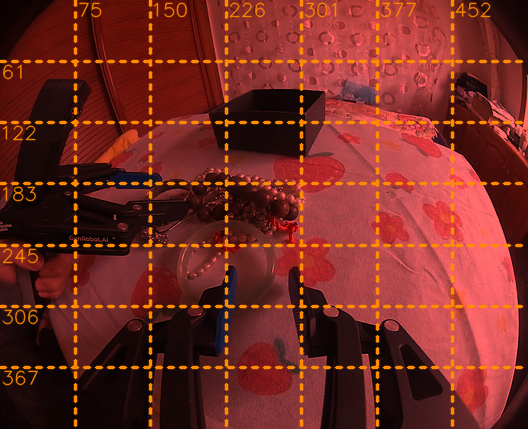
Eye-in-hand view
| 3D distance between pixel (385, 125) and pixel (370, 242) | 1161 mm |
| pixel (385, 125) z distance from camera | 928 mm |
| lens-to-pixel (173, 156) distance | 286 mm |
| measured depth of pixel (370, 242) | 144 mm |
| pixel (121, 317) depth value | 122 mm |
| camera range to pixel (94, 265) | 160 mm |
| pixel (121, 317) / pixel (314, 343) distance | 150 mm |
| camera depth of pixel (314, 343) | 64 mm |
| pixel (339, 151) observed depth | 234 mm |
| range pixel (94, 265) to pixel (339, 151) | 318 mm |
